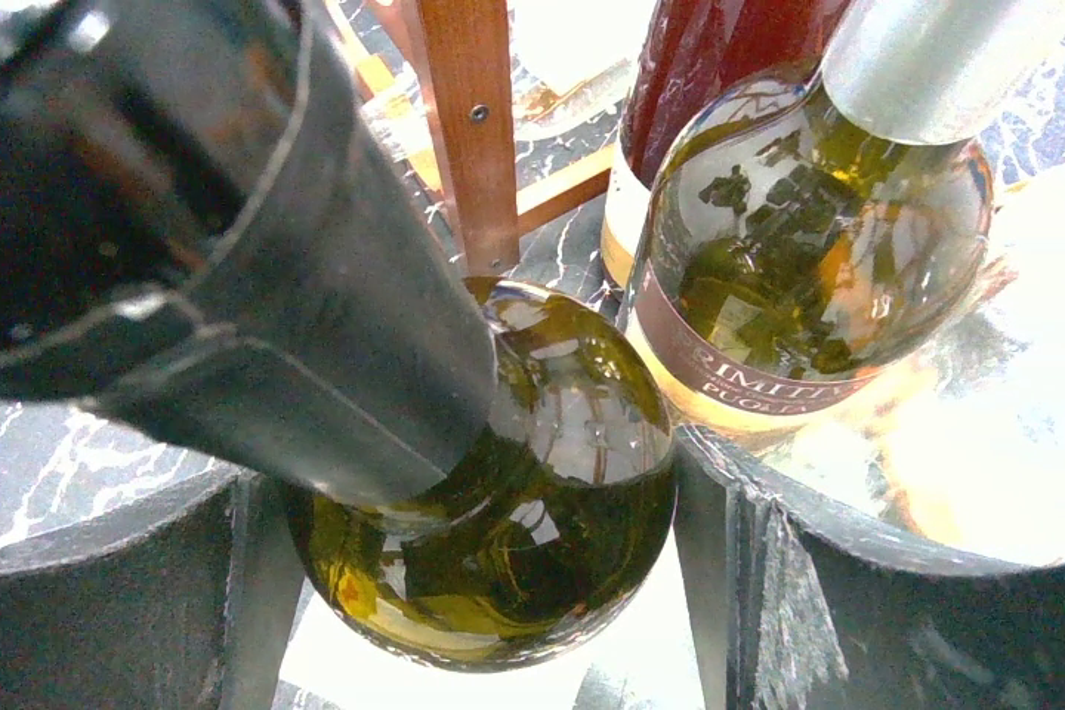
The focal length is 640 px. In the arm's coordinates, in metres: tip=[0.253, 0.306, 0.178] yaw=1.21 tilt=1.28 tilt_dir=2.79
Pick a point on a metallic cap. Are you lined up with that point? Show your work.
Metallic cap: pixel (928, 59)
Spot straight below the gripper: (501, 437)
Offset right in the image ≈ 0.067 m
Offset up in the image ≈ 0.033 m
Image right, in the arm's axes = (cos(yaw), sin(yaw)) = (cos(1.21), sin(1.21)) = (0.353, 0.936)
Image up, in the arm's axes = (-sin(yaw), cos(yaw)) = (-0.936, 0.353)
Move = offset right × image right + offset up × image up = 0.067 × (0.353, 0.936) + 0.033 × (-0.936, 0.353) = (-0.007, 0.074) m
Target = tip + move = (0.253, 0.306) + (-0.007, 0.074) = (0.246, 0.380) m
Distance to move = √((-0.007)² + 0.074²) = 0.074 m
Lined up (within 0.02 m)? 0.074 ≥ 0.02, so no
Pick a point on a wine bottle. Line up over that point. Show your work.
Wine bottle: pixel (715, 37)
Spot straight below the gripper: (501, 437)
Offset right in the image ≈ 0.062 m
Offset up in the image ≈ 0.119 m
Image right, in the arm's axes = (cos(yaw), sin(yaw)) = (cos(1.21), sin(1.21)) = (0.353, 0.936)
Image up, in the arm's axes = (-sin(yaw), cos(yaw)) = (-0.936, 0.353)
Move = offset right × image right + offset up × image up = 0.062 × (0.353, 0.936) + 0.119 × (-0.936, 0.353) = (-0.089, 0.100) m
Target = tip + move = (0.253, 0.306) + (-0.089, 0.100) = (0.164, 0.406) m
Distance to move = √((-0.089)² + 0.100²) = 0.134 m
Lined up before the move (within 0.02 m)? 0.134 ≥ 0.02, so no
